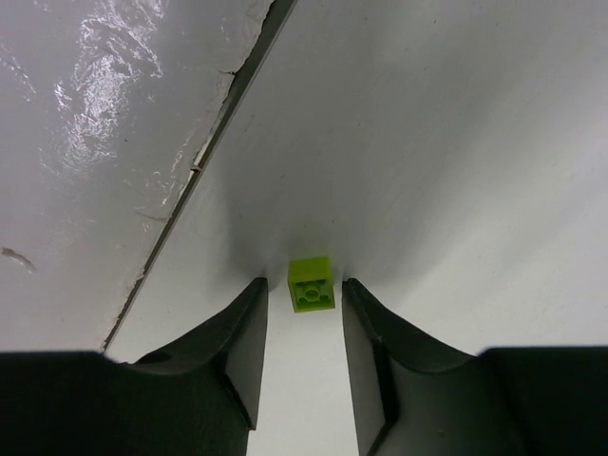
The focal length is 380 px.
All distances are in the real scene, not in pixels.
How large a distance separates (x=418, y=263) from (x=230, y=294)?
75mm

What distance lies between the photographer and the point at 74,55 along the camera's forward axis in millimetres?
101

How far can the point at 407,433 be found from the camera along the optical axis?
0.061m

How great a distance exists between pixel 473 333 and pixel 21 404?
16.4 centimetres

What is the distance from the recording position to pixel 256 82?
0.109 m

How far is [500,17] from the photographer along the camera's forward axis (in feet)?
0.337

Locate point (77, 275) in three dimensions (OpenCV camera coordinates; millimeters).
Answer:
(-87, 16, 138)

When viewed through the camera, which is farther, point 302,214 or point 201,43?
point 302,214

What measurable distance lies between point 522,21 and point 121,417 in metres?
0.129

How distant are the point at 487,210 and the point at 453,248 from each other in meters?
0.018

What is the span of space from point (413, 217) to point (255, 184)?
0.187ft

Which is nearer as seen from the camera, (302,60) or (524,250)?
(302,60)

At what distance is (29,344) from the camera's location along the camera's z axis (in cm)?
15.5

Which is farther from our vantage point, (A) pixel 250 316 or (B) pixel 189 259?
(B) pixel 189 259

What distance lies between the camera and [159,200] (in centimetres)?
12.4

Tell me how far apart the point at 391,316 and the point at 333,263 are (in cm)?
4.4

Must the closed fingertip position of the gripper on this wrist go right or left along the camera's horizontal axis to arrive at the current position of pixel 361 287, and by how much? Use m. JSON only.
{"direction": "right", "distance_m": 0.021}

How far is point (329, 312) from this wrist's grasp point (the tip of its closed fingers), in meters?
0.016

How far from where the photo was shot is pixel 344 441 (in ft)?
0.654

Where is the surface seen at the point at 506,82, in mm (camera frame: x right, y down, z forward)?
(59, -45, 111)

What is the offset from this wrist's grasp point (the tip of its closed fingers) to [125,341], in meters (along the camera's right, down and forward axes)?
(-0.077, 0.026, 0.012)

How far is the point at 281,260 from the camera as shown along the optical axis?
0.465 ft

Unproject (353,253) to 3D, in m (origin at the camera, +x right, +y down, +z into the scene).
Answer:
(0.016, 0.008, 0.140)

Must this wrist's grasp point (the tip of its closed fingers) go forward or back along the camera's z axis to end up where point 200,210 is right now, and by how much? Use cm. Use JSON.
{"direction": "back", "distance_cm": 1.9}

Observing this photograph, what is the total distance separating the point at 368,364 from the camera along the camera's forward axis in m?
0.084
